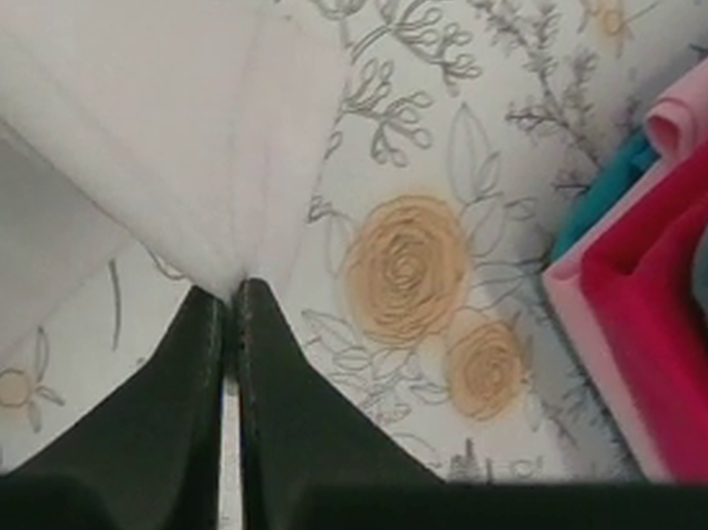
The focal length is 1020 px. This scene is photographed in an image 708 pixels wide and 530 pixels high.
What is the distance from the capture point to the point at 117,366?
221 millimetres

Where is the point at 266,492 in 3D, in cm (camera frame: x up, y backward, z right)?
(-1.7, -7.6, -0.7)

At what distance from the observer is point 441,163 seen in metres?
0.26

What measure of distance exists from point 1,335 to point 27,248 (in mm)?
19

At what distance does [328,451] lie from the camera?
0.284 ft

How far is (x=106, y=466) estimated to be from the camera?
8.1cm

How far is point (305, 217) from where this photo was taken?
23.8 cm

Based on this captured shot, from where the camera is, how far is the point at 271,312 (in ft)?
0.43

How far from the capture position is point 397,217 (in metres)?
0.26

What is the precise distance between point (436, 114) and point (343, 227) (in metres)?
0.04

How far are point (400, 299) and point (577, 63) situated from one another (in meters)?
0.08

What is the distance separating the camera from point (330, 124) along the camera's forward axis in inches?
9.41

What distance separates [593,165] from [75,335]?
15.4 centimetres

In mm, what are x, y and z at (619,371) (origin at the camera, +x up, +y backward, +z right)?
(-26, -265, 65)

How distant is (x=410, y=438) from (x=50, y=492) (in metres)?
0.24

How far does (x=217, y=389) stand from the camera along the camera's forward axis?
10.6 cm

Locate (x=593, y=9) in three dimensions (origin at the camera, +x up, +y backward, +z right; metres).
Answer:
(0.070, -0.279, 0.065)
